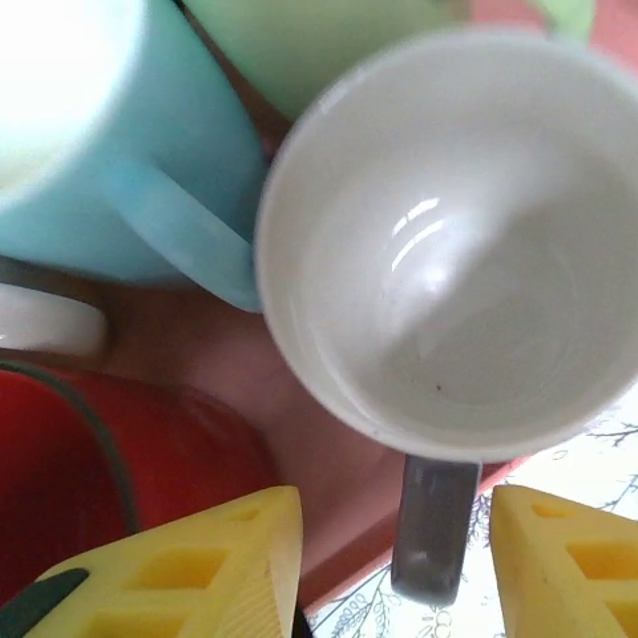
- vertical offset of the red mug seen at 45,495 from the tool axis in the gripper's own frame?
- down by 5.1 cm
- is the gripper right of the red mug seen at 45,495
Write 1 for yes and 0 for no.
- 1
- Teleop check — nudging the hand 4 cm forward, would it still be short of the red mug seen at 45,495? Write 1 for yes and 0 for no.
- 1
